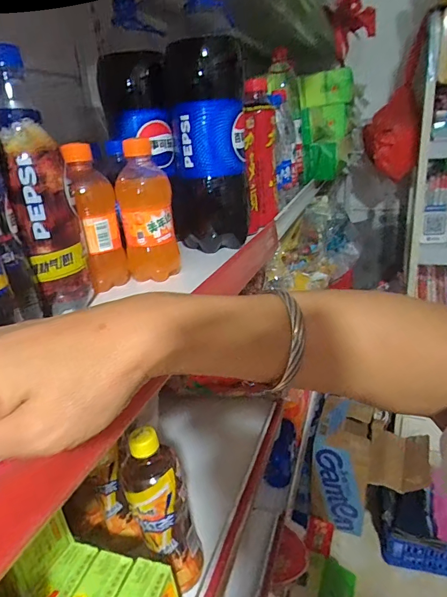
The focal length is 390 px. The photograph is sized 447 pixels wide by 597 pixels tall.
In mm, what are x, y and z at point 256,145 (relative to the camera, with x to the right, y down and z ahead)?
(52, -241, 622)

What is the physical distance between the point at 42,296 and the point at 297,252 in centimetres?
69.5

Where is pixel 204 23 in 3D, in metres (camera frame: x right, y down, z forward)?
(-0.024, -0.351, 0.503)

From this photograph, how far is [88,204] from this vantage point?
16.59 inches

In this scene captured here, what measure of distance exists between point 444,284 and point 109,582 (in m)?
1.48

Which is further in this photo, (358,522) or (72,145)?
(358,522)

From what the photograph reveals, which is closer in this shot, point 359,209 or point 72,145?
point 72,145

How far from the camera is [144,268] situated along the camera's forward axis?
0.46 m

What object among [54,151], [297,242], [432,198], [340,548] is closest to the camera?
[54,151]

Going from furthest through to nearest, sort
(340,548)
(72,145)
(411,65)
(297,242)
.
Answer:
(340,548)
(411,65)
(297,242)
(72,145)

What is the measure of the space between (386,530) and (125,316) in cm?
161.8

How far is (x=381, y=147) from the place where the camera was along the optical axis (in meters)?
1.27

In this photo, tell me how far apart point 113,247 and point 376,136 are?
1.13m

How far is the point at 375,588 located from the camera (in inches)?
55.66

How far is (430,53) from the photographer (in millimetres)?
1110

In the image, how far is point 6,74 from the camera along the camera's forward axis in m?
0.33

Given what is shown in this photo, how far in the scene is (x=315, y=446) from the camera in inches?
55.47

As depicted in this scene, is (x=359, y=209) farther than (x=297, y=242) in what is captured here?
Yes

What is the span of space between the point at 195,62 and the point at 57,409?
1.555 ft

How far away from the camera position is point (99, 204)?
427 mm

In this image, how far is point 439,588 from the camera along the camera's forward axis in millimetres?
1331

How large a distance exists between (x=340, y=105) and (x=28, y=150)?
1038 millimetres

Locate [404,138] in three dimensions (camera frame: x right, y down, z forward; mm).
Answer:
(549, -484, 1194)
